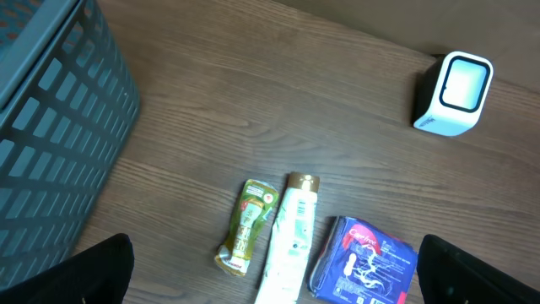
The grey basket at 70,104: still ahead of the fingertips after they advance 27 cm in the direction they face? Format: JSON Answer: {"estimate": false}
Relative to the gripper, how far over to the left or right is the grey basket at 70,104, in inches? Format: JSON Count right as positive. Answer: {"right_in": -7.5}
